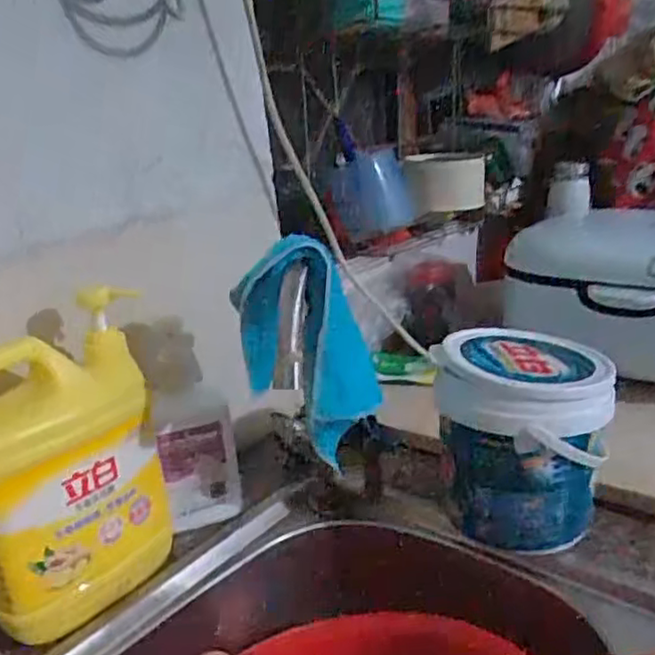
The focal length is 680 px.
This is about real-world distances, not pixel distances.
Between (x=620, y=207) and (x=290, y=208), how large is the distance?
0.482 metres

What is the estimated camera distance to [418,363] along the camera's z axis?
87.0 cm

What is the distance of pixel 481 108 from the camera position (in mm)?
1052

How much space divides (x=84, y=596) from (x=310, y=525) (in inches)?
8.12

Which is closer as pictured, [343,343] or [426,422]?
[343,343]

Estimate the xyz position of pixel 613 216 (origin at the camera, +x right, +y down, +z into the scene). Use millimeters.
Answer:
(382, -148, 907)

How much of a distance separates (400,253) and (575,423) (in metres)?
0.403

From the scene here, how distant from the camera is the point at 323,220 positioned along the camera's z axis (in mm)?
796

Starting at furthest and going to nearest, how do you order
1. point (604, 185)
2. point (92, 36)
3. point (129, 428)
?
1. point (604, 185)
2. point (92, 36)
3. point (129, 428)

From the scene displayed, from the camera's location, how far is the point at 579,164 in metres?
0.997

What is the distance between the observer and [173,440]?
592 millimetres

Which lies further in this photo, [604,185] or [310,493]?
[604,185]

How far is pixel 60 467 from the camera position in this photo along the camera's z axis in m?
0.481

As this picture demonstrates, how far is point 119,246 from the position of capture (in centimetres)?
58.4

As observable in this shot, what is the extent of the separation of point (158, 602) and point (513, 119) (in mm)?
903

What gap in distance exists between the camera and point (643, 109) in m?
0.951

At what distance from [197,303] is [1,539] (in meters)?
0.266

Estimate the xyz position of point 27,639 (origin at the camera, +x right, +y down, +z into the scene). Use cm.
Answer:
(-22.2, 23.1, 50.3)

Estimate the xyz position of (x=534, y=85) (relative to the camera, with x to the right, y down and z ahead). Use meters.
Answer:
(0.340, -0.397, 1.116)

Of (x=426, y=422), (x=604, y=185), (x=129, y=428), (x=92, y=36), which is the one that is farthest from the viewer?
(x=604, y=185)

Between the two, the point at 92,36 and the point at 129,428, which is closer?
the point at 129,428

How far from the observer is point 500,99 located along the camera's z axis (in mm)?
1066

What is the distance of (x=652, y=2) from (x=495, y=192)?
0.601 m
